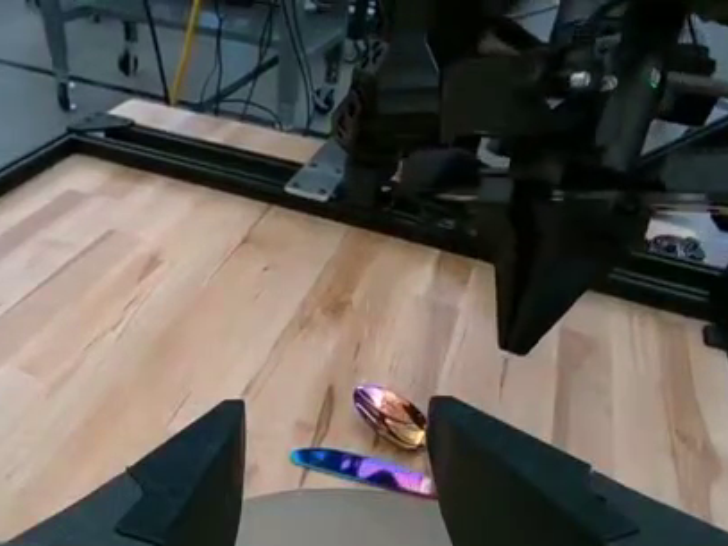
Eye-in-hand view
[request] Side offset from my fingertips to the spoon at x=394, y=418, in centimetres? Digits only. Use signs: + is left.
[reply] -6.7
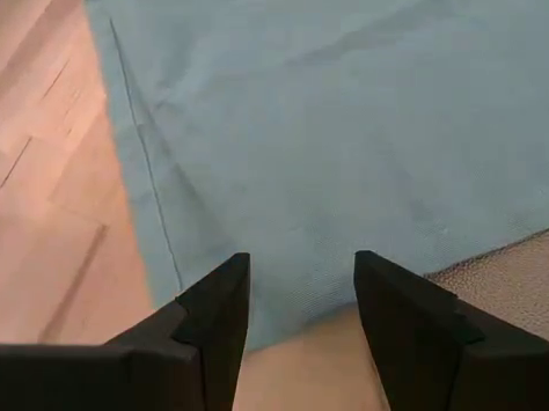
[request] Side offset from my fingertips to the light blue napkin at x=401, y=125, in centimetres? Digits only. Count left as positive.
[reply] -4.8
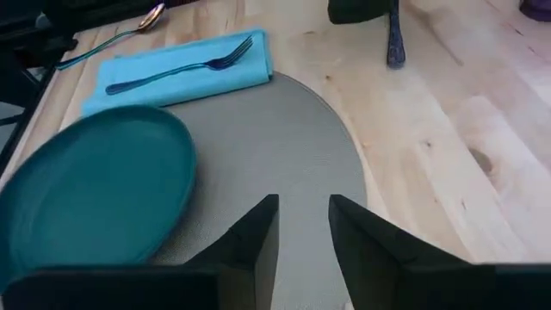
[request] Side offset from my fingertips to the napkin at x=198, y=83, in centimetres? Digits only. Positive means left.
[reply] 10.5
